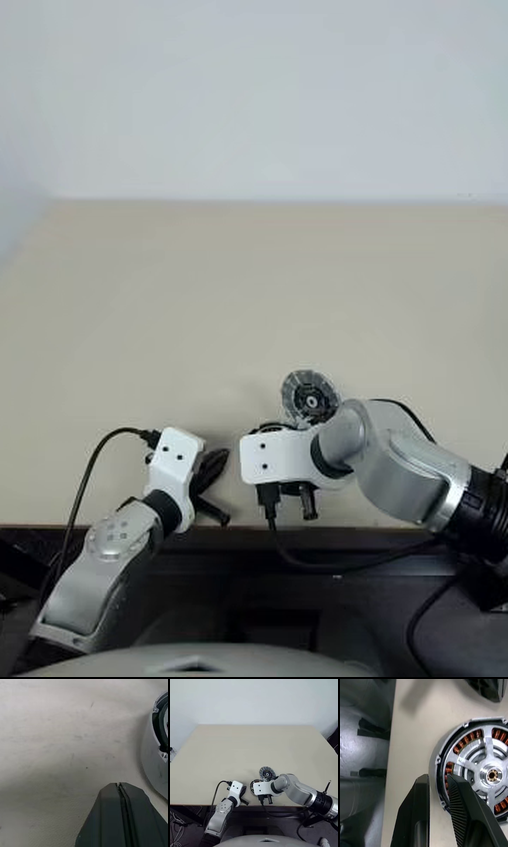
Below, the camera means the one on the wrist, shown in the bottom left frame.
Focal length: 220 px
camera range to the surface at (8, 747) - 13.6 cm
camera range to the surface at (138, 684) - 18.3 cm
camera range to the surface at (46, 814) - 10.6 cm
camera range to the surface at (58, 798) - 11.2 cm
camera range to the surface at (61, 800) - 11.1 cm
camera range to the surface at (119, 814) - 6.9 cm
